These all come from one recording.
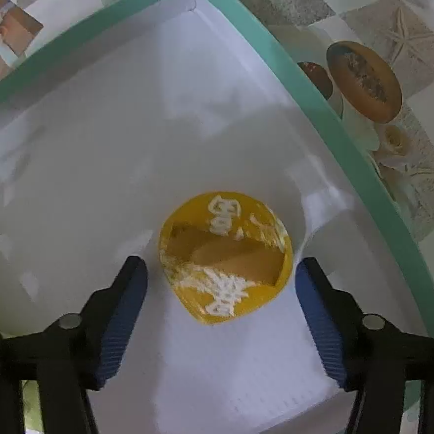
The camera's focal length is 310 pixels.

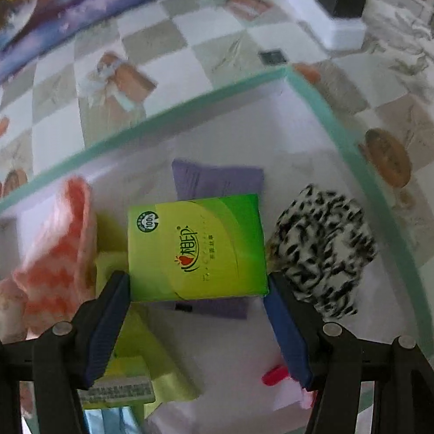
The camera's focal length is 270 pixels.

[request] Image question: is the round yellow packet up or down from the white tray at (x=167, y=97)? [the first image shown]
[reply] Down
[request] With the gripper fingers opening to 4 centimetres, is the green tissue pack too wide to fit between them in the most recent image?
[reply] Yes
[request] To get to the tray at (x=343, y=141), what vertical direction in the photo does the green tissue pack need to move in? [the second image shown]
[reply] Up
